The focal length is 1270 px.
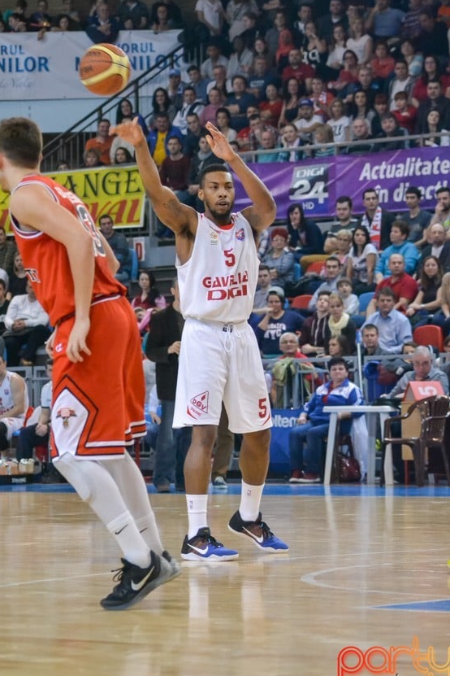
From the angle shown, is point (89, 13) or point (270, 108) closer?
point (270, 108)

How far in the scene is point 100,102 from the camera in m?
26.9

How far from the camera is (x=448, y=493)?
13345 mm

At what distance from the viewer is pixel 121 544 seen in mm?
5195

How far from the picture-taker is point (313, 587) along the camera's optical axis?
5665 mm

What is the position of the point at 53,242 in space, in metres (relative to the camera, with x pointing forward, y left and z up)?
(5.26, 0.71, 0.39)

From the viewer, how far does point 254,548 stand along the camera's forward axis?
7.75 meters

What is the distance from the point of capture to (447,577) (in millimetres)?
5929

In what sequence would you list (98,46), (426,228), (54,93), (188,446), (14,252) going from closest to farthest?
1. (98,46)
2. (188,446)
3. (426,228)
4. (14,252)
5. (54,93)

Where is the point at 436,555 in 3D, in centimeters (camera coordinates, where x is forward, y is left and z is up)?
(696, -115, -118)

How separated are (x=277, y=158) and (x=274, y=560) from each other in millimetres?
14598

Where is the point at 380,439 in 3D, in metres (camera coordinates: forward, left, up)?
(15.66, -1.91, -1.25)

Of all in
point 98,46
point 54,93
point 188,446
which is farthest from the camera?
point 54,93

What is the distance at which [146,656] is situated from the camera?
3.96 metres

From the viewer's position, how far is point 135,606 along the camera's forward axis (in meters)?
5.21

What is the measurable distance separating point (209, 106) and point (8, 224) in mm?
4260

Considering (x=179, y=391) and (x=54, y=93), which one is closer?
(x=179, y=391)

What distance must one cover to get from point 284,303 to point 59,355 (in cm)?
1316

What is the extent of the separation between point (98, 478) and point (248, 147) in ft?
56.2

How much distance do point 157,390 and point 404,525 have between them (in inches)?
244

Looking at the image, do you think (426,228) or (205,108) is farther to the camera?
(205,108)

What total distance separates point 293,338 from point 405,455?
2360 millimetres

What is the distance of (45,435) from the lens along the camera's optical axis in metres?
17.8
